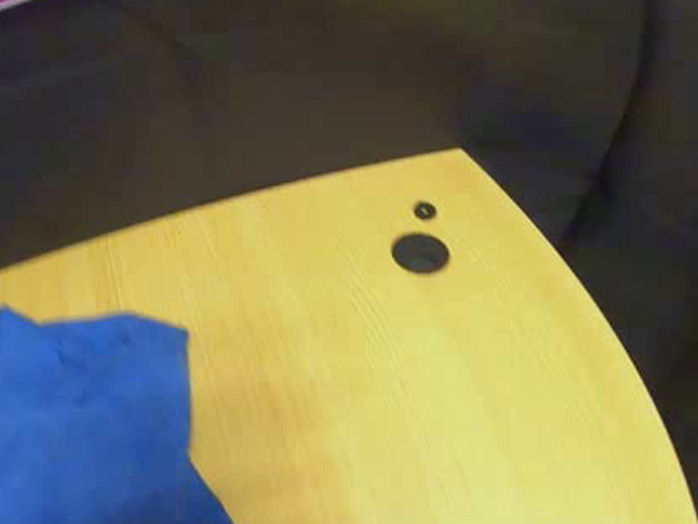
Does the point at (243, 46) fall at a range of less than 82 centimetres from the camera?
Yes.
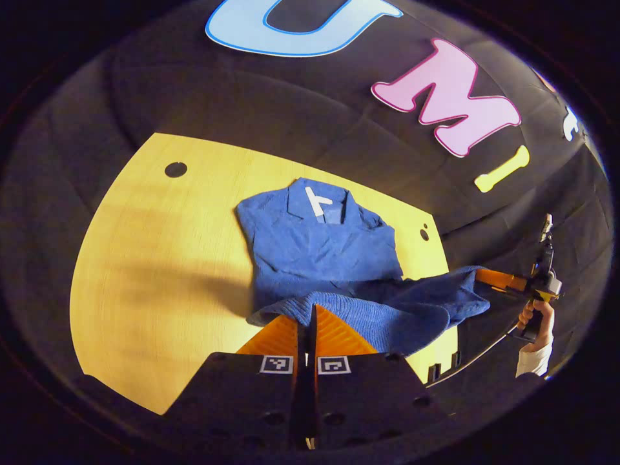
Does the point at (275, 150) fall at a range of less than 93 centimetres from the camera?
Yes.
